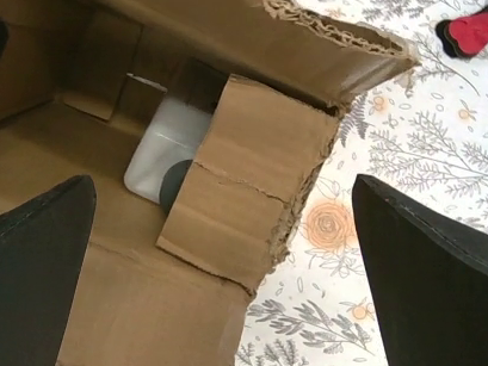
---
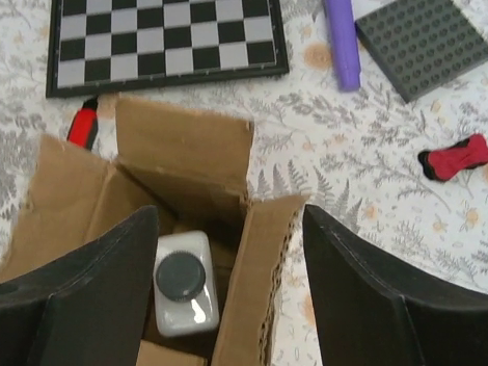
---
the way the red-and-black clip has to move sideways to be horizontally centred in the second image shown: right.
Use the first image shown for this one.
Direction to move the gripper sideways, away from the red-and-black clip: left.
